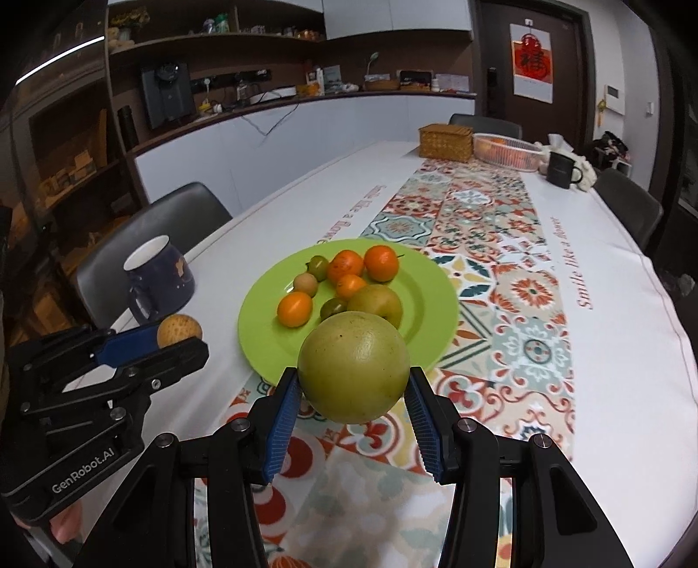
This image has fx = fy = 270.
Which would a lidar pulse from the camera bounce back from sooner: the large green pear-like fruit at 354,359 or the dark blue mug?
the large green pear-like fruit

Using a camera frame where z increases straight out from the lens, is the z value of the dark blue mug larger than that of the large green pear-like fruit at 354,359?
yes

Could the gripper sweep through the whole left half of the photo and hit the dark blue mug?
yes

If the image centre were the origin and the x-axis pointed right, would the dark blue mug's x value be positive or negative?
negative

